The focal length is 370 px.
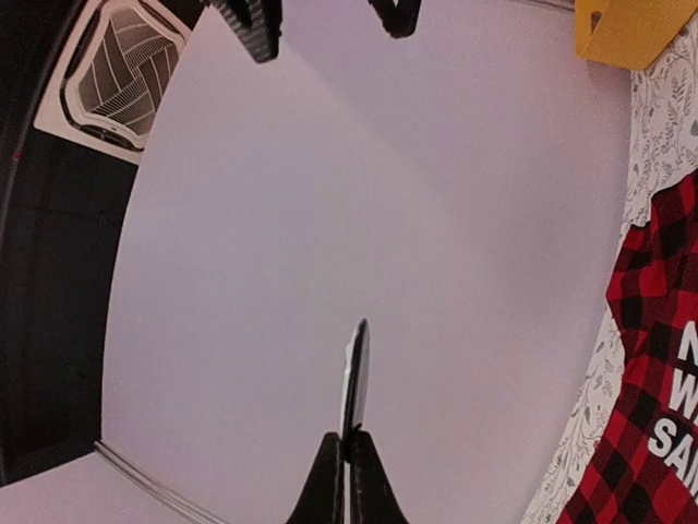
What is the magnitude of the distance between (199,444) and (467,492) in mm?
533

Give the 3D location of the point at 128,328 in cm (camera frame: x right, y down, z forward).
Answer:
(-49.2, 16.1, 73.4)

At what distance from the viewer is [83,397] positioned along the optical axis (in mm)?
2203

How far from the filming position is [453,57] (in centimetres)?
57.3

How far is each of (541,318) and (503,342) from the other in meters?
0.070

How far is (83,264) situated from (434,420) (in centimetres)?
243.0

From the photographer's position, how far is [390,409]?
0.569m

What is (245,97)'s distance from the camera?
68.4cm

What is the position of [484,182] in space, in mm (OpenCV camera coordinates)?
(218, -116, 549)

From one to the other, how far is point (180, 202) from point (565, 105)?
2.455 feet

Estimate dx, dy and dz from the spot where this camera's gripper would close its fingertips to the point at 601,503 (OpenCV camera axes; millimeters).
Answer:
(285, 224, 190)

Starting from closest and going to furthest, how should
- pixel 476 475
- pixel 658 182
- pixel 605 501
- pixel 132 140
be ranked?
pixel 605 501 → pixel 658 182 → pixel 476 475 → pixel 132 140

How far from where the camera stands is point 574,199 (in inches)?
19.96

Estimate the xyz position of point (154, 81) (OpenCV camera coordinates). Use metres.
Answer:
(-1.053, -0.964, 1.707)

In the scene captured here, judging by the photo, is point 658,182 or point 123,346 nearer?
point 658,182

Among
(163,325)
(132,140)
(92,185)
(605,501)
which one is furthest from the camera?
(92,185)

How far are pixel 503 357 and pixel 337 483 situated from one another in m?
0.529

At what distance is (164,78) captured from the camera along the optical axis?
1748mm

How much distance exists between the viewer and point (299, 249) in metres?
0.630

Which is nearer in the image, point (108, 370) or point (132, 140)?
point (108, 370)

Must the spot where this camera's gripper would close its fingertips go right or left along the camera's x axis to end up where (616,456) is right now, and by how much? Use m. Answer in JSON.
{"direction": "right", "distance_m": 0.303}

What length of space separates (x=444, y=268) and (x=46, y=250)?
7.705 feet

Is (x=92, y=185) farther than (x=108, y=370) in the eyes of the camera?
Yes

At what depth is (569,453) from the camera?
421 millimetres

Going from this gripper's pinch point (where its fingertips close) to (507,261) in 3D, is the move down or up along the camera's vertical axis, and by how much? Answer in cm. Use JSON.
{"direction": "up", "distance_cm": 4.5}

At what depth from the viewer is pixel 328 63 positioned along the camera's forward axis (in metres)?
0.638

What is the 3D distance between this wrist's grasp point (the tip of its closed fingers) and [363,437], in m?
0.010
